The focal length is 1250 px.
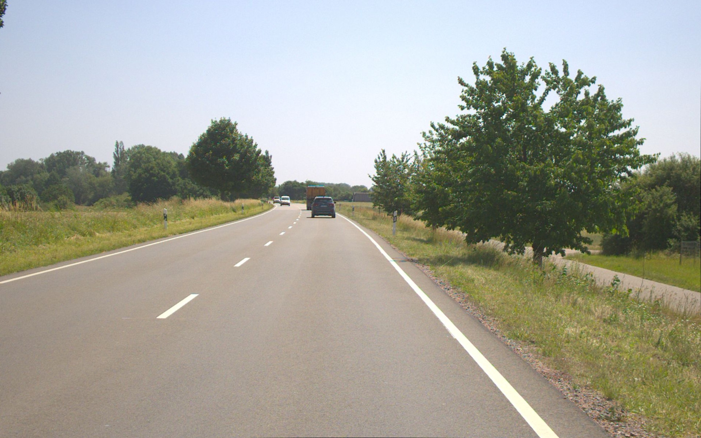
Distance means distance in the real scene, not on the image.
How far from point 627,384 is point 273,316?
20.3ft

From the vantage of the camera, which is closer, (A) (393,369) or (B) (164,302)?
(A) (393,369)

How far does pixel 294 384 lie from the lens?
1019cm

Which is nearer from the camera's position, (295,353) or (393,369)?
(393,369)

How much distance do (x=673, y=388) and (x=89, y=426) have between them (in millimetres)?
5022

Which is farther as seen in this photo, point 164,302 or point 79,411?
point 164,302

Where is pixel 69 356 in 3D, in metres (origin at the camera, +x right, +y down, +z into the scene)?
(-2.62, 1.33, 11.77)

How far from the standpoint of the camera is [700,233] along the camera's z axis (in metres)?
55.2

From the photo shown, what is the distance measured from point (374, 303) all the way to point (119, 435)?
33.4 ft

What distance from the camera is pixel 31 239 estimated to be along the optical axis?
33.9 meters

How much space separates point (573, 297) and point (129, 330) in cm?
900

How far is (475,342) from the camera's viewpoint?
13203mm

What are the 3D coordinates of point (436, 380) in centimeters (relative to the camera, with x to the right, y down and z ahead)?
(75, 139, 1058)

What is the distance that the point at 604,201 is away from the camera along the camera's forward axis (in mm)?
30241

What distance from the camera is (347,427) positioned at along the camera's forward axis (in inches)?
325

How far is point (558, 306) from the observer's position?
19.4m

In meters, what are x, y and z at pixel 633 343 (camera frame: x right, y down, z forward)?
(3.36, 1.51, 14.75)

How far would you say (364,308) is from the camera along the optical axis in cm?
1722

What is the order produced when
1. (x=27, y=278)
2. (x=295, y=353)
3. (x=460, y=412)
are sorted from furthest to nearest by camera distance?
(x=27, y=278) → (x=295, y=353) → (x=460, y=412)

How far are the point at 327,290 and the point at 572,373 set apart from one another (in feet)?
31.5

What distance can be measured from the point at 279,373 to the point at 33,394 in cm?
226

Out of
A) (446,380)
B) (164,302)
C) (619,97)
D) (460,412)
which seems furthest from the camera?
(619,97)

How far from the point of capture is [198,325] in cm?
1465
